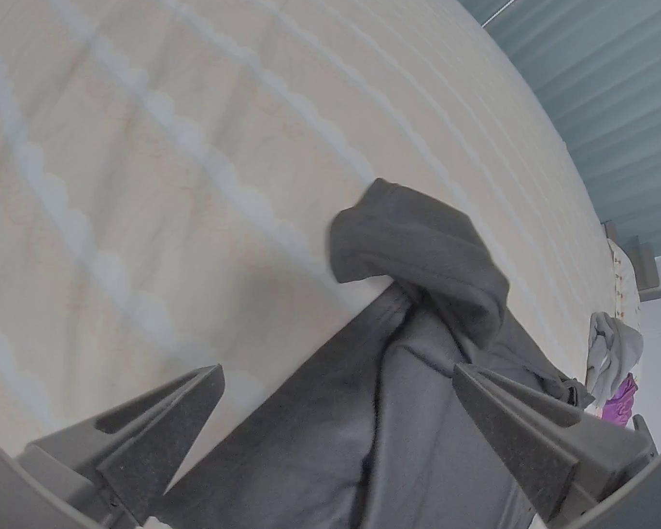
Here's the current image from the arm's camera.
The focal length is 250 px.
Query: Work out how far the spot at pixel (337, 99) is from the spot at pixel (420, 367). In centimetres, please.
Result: 19.9 centimetres
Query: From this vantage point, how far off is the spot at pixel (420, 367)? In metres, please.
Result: 0.146 metres
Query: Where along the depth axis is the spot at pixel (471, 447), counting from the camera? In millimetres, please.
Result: 161 millimetres
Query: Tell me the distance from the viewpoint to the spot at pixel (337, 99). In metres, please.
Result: 0.168 metres
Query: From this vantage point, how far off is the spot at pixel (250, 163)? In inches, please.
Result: 5.1 inches
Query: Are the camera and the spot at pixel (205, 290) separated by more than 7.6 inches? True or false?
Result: false
